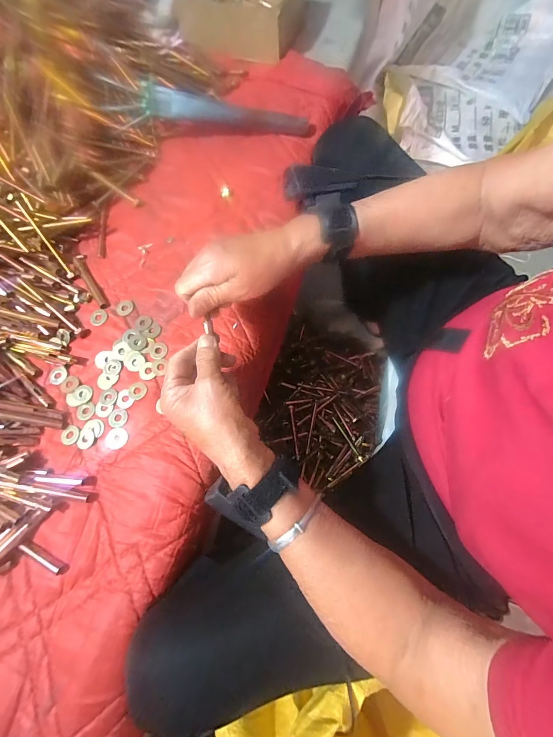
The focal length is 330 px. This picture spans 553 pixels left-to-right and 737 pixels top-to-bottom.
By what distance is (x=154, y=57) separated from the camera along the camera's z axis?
537 millimetres

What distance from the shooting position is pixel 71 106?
47.7 centimetres

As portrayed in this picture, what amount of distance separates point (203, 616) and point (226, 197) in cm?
50.1

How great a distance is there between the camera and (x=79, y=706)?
0.289m

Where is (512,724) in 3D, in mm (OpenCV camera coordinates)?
(122, 184, 173)

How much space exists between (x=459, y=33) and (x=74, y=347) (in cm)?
160.0

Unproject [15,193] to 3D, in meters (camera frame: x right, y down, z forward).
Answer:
(-0.348, -0.234, 0.445)

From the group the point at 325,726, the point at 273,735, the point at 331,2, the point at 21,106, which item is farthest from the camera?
the point at 331,2

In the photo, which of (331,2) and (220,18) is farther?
(331,2)

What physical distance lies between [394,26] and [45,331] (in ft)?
3.903

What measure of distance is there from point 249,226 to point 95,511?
393mm

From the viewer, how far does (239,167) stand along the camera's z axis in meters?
0.490

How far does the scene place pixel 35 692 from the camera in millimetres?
298

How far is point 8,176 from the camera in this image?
1.504 ft

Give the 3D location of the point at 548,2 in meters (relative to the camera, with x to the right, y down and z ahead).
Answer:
(0.830, -1.119, 1.022)

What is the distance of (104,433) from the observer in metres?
0.377

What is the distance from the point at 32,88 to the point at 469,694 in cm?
78.6

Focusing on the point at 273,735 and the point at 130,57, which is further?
the point at 130,57

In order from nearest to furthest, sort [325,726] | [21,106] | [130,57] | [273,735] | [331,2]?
[325,726], [273,735], [21,106], [130,57], [331,2]

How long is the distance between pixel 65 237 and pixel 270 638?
1.795 feet

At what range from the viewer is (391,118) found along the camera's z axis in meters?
1.049

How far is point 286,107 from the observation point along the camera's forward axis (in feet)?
1.773
